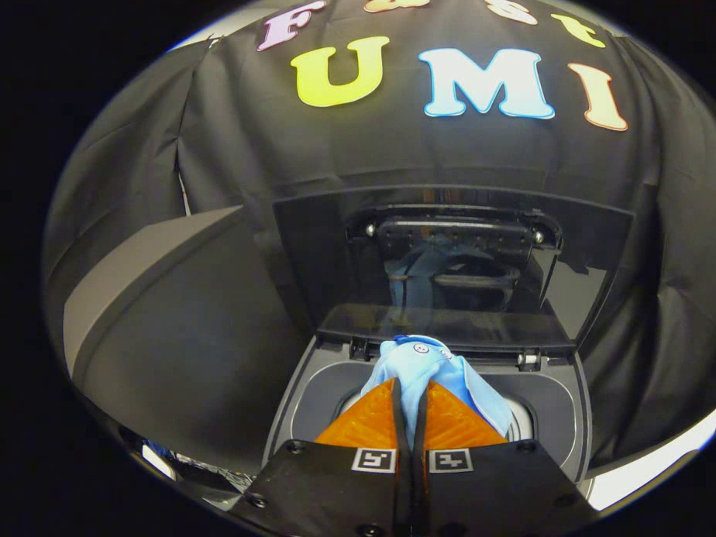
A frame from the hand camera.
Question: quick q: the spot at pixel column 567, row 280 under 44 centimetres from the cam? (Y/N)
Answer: Y

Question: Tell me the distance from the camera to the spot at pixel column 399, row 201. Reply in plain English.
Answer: The camera is 20.1 centimetres from the spot at pixel column 399, row 201.

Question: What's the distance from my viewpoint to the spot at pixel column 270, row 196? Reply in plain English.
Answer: The depth is 79.1 centimetres.

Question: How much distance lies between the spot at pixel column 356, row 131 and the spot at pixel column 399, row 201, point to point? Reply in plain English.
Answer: Best guess: 58.4 centimetres.

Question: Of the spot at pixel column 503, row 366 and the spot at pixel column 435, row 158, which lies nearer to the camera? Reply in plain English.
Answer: The spot at pixel column 503, row 366 is the nearer one.

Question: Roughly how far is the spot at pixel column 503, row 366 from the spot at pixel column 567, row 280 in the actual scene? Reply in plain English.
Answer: Around 13.2 centimetres.

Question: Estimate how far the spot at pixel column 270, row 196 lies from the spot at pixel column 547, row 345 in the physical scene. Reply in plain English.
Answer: Just about 85.8 centimetres.

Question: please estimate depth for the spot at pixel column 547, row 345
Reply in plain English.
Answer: It's about 22.3 centimetres away.

